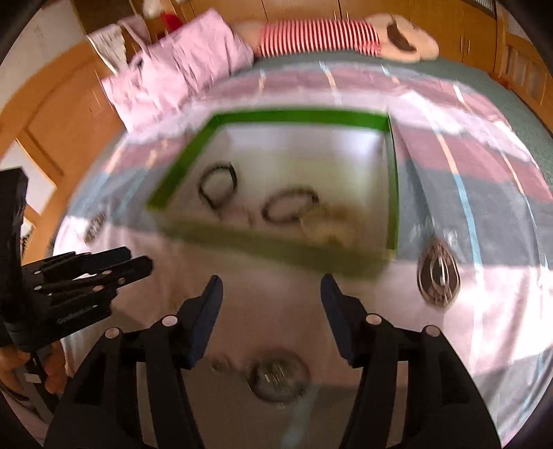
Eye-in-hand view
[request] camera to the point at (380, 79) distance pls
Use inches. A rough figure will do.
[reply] Around 16 inches.
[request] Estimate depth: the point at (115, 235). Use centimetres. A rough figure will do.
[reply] Around 32 centimetres.
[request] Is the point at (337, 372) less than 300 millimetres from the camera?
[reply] Yes.
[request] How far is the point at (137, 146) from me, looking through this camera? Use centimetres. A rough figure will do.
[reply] Around 48 centimetres.
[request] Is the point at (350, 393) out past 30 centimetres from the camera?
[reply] No.
